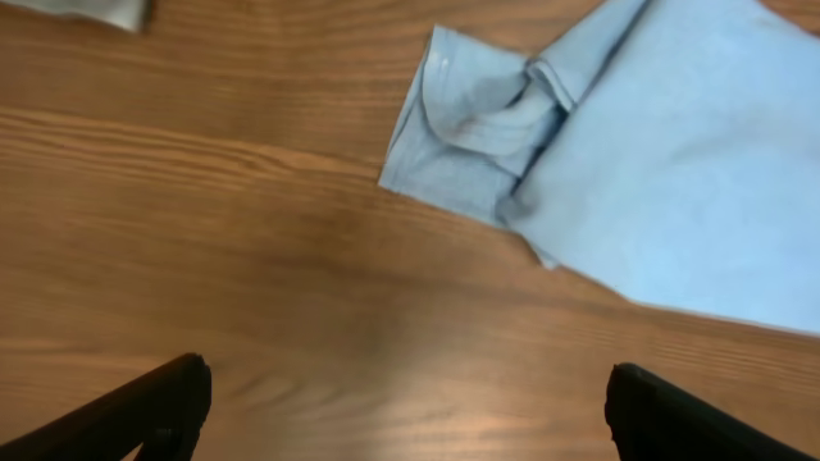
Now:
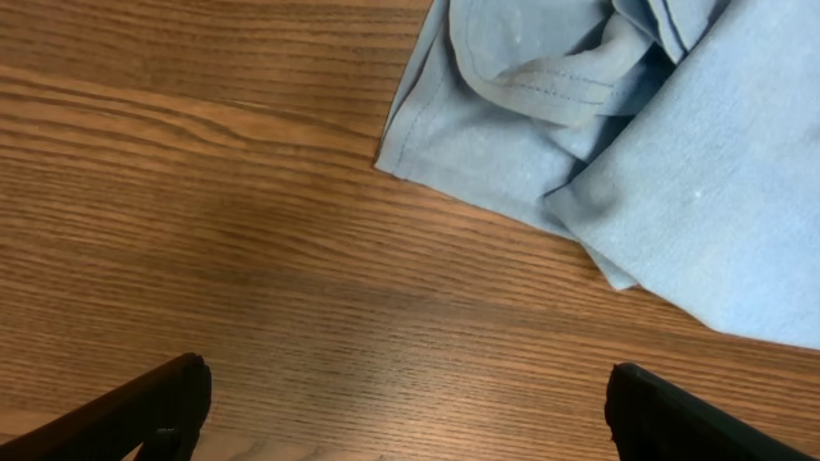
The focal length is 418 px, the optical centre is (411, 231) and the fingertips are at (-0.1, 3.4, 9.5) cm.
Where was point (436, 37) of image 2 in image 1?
[416, 100]
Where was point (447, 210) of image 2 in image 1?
[429, 214]
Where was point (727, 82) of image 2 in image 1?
[606, 123]
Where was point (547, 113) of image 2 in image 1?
[482, 148]
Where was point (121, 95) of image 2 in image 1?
[216, 142]
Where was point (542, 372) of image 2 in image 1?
[504, 333]
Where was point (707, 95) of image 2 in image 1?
[593, 132]
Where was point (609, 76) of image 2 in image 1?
[522, 123]
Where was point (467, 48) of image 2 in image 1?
[434, 107]
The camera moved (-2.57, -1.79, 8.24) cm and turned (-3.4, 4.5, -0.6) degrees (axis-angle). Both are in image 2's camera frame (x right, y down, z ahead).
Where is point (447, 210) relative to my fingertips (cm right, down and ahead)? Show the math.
Same point in image 1: (429, 214)
Lens distortion: small
Without the rotation = (429, 214) rotated by (3.4, -4.5, 0.6) degrees = (396, 189)
Disparity in x = 396 - 447 = -51 px
Pixels from centre = 396 - 411 = -15 px
Depth = (focal length * move right - pixels from centre * move ahead) / disparity = (418 * (-2.57) - (-15) * 8.24) / (-51) = (-1074.26 - (-123.6)) / (-51) = -950.66 / (-51) = 18.6 cm
Right of the camera = (x - centre x) * depth / focal length = (447 - 411) * 18.6 / 418 = 1.6 cm
Down from the camera = (y - centre y) * depth / focal length = (210 - 231) * 18.6 / 418 = -0.9 cm
Offset = (right, down, depth) - fingertips = (1.6, -0.9, 18.6) - (-0.1, 3.4, 9.5) = (1.7, -4.3, 9.1) cm
If I closed now, would that point be between the fingertips? no
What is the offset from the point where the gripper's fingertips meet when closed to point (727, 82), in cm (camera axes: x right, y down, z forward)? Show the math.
Same point in image 1: (606, 123)
Lens distortion: small
Without the rotation = (606, 123) rotated by (3.4, -4.5, 0.6) degrees = (571, 102)
Disparity in x = 571 - 727 = -156 px
Pixels from centre = 571 - 411 = 160 px
Depth = (focal length * move right - pixels from centre * move ahead) / disparity = (418 * (-2.57) - 160 * 8.24) / (-156) = (-1074.26 - 1318.4) / (-156) = -2392.66 / (-156) = 15.3 cm
Right of the camera = (x - centre x) * depth / focal length = (727 - 411) * 15.3 / 418 = 11.6 cm
Down from the camera = (y - centre y) * depth / focal length = (82 - 231) * 15.3 / 418 = -5.5 cm
Offset = (right, down, depth) - fingertips = (11.6, -5.5, 15.3) - (-0.1, 3.4, 9.5) = (11.7, -8.9, 5.8) cm
If I closed now, would that point be between the fingertips? no
